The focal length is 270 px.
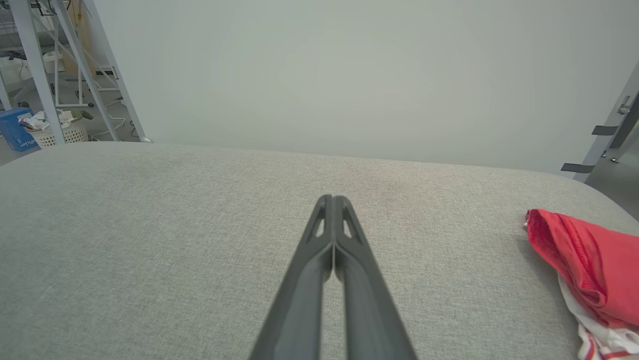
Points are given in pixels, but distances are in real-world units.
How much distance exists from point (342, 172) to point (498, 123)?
1.294 feet

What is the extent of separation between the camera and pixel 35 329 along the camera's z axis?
215 millimetres

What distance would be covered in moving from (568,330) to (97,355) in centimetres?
37.6

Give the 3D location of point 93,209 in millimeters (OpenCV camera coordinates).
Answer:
(-291, 39, 338)

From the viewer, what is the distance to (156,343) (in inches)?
8.08

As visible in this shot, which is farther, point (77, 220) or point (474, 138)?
point (474, 138)

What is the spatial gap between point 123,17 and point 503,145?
957 millimetres

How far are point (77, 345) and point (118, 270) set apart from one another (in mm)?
70

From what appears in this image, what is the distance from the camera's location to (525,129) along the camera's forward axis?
0.553m

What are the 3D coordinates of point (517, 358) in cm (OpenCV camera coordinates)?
(14.7, 13.2, 18.8)

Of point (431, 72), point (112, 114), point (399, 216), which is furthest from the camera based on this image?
point (112, 114)

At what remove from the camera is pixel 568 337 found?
7.84 inches

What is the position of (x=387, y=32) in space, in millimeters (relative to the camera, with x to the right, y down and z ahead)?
(135, -293, 516)

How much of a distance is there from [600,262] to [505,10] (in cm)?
45.8

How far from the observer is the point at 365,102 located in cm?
60.6

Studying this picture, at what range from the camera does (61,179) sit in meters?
0.408

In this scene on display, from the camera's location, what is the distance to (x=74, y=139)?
4.319 ft

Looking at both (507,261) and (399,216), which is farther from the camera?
(399,216)

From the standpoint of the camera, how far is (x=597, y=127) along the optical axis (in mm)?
515

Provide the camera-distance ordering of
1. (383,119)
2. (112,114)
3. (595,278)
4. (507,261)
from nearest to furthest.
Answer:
(595,278) < (507,261) < (383,119) < (112,114)

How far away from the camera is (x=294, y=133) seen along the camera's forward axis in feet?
2.296

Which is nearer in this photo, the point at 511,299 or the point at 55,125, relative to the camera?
the point at 511,299

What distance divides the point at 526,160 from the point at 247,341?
676 mm
